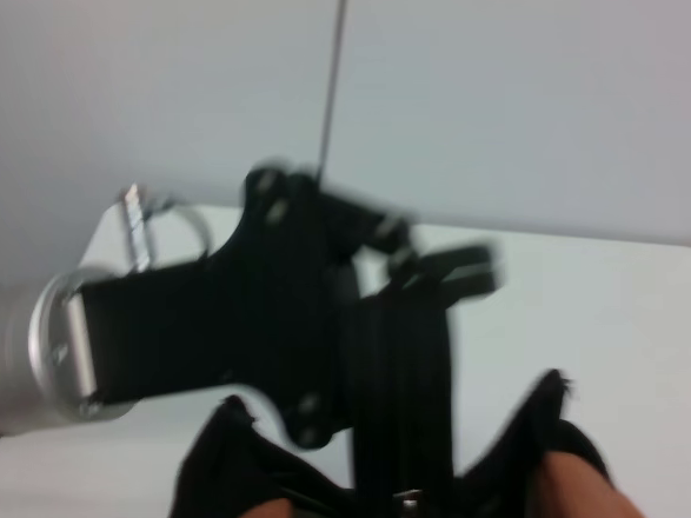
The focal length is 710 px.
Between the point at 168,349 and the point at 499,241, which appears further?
the point at 499,241

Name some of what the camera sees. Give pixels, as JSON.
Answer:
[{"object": "zipper", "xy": [410, 512]}]

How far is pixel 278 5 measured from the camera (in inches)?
23.35

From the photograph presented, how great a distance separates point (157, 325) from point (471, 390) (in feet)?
1.02

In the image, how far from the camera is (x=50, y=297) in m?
0.25

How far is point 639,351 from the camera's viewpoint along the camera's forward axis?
1.850 feet

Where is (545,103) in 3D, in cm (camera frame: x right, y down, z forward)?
(18.1, -14.1, 64.3)

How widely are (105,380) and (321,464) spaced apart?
21.8 cm

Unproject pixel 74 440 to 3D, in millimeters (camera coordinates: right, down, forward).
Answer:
(-162, 109, 436)

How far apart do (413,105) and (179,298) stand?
0.44 metres

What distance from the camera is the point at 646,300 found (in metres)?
0.62

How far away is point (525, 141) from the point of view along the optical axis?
66.4 centimetres

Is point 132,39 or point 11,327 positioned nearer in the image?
point 11,327

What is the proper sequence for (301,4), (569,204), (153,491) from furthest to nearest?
(569,204) > (301,4) > (153,491)

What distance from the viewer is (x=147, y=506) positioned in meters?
0.41

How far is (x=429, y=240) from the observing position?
663 mm

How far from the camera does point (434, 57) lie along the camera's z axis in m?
0.62
